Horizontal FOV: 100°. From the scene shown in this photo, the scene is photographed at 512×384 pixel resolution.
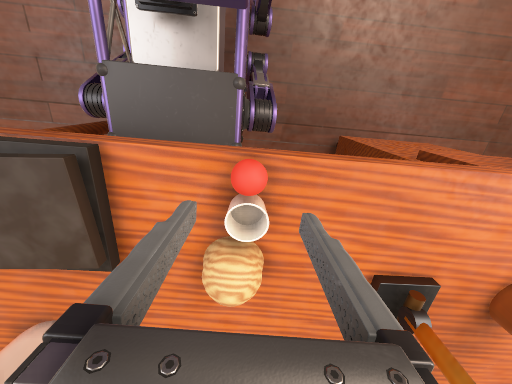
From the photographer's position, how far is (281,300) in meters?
0.473

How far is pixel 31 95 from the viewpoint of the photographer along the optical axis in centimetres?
98.1

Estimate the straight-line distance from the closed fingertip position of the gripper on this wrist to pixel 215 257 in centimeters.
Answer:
23.1

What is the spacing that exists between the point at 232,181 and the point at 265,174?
0.049 meters

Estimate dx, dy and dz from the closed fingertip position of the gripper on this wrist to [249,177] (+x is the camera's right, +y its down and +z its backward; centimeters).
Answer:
(-0.4, -3.9, -12.8)

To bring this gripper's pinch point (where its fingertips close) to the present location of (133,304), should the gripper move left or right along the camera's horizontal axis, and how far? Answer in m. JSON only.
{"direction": "left", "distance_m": 0.038}

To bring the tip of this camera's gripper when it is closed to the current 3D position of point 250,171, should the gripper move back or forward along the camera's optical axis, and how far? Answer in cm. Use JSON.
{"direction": "forward", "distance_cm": 12.9}

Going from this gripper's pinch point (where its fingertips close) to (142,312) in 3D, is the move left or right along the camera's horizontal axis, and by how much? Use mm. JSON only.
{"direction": "left", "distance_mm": 38}

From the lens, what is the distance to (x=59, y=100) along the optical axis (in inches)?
39.06

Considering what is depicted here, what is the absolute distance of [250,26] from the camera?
670 millimetres

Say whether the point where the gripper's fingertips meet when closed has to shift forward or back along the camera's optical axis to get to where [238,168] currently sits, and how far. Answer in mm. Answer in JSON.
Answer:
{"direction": "forward", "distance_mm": 135}

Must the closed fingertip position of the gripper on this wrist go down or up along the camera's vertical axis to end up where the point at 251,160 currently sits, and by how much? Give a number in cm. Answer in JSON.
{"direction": "up", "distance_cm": 6.5}

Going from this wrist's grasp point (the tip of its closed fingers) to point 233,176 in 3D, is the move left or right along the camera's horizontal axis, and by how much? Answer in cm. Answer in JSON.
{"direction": "left", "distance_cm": 2.7}

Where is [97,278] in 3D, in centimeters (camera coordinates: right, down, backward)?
(-32.0, 17.5, -43.4)

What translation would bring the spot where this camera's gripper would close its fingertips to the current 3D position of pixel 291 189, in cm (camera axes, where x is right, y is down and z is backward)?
(6.7, -2.4, -20.6)

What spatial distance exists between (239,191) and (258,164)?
0.156 feet

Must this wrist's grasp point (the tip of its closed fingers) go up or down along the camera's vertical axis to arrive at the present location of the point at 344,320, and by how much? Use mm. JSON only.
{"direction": "down", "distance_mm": 34}

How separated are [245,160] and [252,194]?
50mm

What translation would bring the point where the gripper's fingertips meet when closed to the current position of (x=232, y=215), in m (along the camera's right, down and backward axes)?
(-0.036, 0.022, -0.212)

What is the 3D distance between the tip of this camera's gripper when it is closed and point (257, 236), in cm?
19.1
